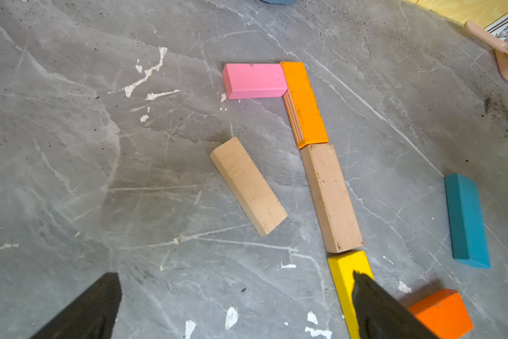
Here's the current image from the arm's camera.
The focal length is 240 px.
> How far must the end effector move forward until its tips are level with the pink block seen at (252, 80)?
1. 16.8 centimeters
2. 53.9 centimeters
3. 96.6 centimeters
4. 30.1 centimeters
1
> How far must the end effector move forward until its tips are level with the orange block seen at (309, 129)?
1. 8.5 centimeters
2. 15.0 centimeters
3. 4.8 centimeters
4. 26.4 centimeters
2
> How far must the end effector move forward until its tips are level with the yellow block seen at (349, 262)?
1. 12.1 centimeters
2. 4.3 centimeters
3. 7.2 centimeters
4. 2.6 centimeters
3
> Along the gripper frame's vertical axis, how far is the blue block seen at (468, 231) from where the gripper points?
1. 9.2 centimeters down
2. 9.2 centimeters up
1
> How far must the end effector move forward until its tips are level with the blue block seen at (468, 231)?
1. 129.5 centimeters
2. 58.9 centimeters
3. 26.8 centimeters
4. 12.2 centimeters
4
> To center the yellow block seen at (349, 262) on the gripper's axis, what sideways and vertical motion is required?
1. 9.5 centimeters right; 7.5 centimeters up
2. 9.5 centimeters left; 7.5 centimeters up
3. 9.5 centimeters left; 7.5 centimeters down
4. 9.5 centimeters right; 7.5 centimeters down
4
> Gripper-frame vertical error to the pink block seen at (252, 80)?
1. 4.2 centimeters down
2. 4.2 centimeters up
2
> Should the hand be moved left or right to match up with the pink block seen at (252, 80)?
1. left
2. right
2
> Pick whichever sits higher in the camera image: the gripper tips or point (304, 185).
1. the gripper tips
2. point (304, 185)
2
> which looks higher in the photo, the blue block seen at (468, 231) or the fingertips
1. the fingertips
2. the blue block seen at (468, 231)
2
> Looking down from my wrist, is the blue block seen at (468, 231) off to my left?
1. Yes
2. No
2
